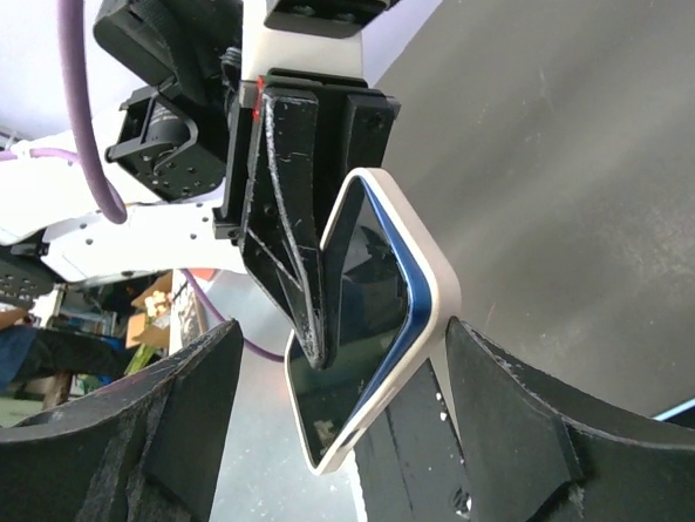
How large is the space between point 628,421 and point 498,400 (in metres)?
0.03

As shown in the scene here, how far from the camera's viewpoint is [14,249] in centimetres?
41.1

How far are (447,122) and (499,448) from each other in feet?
1.46

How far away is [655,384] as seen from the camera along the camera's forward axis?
0.27 meters

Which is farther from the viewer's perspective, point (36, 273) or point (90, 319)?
point (90, 319)

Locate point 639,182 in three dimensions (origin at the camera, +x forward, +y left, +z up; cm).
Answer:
(31.1, -20.2, 5.4)

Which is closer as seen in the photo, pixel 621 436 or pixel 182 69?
pixel 621 436

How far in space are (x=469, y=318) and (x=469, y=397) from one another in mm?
282

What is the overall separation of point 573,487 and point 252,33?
0.20m

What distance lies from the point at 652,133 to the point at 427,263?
270 mm

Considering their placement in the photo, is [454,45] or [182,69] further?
[454,45]

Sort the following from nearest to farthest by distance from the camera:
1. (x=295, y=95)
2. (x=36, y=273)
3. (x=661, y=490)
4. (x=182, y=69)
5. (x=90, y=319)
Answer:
(x=661, y=490)
(x=295, y=95)
(x=182, y=69)
(x=36, y=273)
(x=90, y=319)

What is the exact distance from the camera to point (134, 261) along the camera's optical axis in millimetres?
437

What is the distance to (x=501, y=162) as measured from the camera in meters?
0.41

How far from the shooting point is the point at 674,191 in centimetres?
29.2

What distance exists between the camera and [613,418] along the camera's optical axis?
7.4 centimetres

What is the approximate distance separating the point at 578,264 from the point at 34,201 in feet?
1.36

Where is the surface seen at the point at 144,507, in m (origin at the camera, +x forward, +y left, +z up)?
(0.077, 0.034, -0.042)

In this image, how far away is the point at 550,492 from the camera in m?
0.07

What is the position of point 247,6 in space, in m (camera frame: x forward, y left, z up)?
(0.196, 0.042, 0.108)

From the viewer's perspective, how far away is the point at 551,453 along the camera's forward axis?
0.07 m

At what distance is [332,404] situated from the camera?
208 millimetres

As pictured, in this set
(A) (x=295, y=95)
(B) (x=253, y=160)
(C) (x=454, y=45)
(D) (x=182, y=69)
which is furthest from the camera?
(C) (x=454, y=45)
